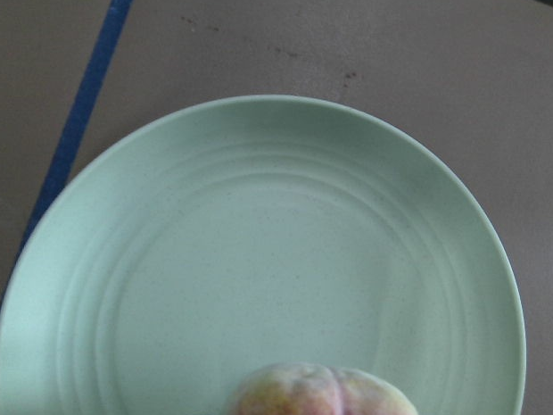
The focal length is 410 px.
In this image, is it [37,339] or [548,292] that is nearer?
[37,339]

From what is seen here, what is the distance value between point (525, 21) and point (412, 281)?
160 millimetres

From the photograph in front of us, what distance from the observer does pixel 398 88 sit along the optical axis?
8.59 inches

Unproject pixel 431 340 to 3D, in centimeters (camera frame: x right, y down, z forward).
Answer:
(7.5, 6.4, 19.9)

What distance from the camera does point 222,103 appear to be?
186mm

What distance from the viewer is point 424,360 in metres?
0.199

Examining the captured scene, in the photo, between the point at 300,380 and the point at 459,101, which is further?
the point at 459,101

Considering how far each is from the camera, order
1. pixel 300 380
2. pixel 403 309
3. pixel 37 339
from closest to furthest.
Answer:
pixel 300 380 < pixel 37 339 < pixel 403 309

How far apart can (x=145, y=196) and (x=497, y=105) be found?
190 millimetres

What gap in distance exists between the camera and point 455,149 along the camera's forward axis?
21.8 cm

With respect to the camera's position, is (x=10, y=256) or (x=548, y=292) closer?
(x=10, y=256)

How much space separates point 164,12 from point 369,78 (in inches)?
4.35

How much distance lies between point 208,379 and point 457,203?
0.474ft

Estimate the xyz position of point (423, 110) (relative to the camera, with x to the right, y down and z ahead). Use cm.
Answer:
(7.8, -5.2, 21.9)

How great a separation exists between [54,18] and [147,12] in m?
0.045

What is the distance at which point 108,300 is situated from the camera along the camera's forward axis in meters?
0.192

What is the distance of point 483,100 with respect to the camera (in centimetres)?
22.2

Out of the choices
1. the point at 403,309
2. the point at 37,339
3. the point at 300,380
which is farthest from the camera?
the point at 403,309

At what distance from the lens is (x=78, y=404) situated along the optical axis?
18.4cm

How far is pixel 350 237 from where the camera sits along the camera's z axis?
8.10 inches

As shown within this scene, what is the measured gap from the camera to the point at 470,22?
22.5 cm

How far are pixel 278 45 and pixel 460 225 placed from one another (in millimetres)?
128

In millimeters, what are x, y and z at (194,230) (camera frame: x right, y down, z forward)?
(-39, 11, 200)
